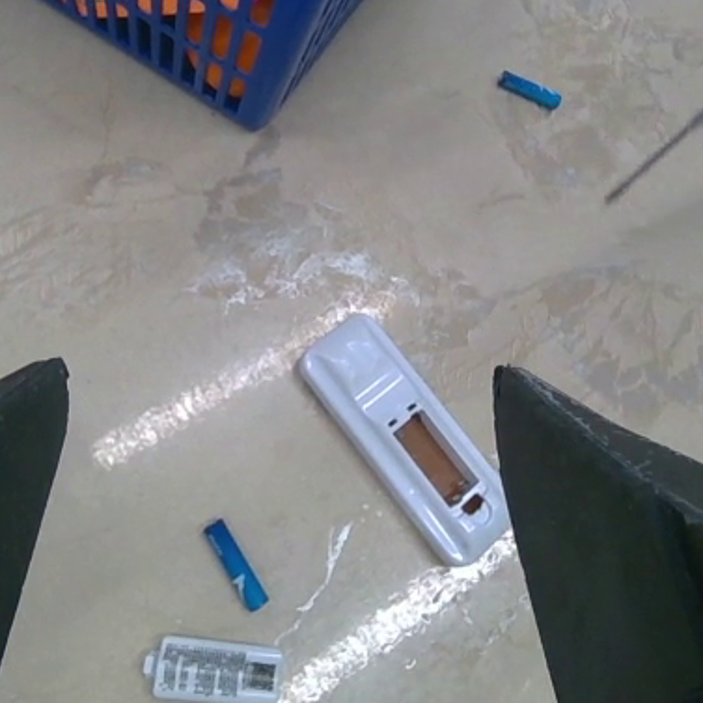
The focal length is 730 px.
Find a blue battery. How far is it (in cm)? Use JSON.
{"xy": [237, 567], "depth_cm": 32.9}
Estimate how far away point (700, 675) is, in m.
0.07
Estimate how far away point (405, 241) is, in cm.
42.6
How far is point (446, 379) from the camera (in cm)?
39.8
